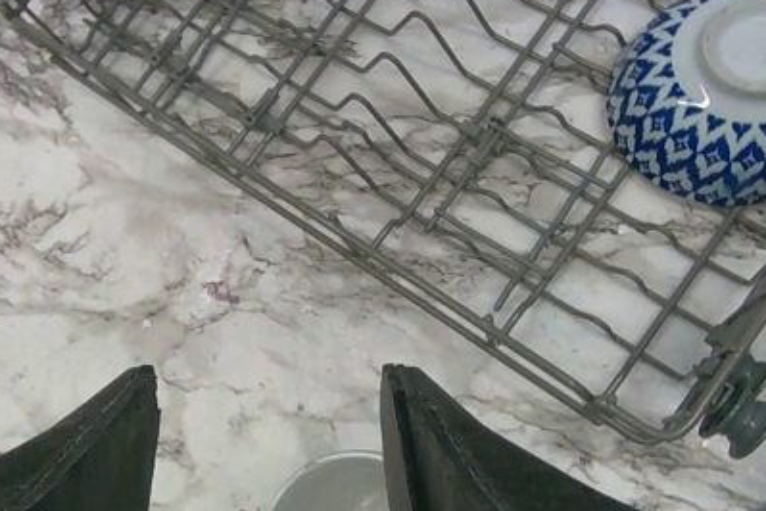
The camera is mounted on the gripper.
If the robot turns its camera a little to the right, does the blue-white patterned bowl at pixel <732, 93> move toward the middle of the view?
Answer: Yes.
From which side should air be blown at the blue-white patterned bowl at pixel <732, 93> to move it away from the photo's middle, right or left?
Answer: Left.
